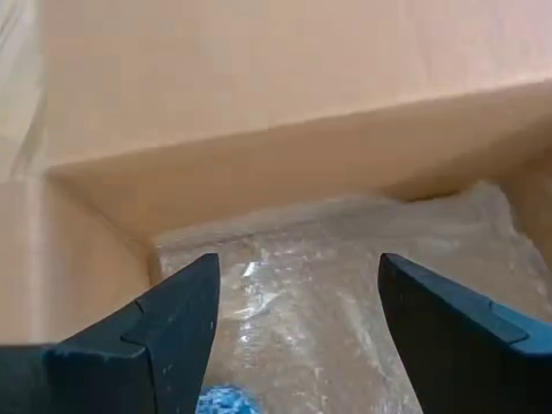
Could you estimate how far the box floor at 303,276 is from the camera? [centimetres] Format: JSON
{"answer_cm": 30.1}
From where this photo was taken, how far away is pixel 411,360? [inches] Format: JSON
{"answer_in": 3.5}
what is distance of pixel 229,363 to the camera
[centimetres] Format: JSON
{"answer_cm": 27.8}
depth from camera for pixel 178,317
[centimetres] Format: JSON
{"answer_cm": 7.0}
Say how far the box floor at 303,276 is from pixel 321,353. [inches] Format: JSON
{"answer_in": 2.3}
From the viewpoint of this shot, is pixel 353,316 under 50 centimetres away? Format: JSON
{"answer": true}
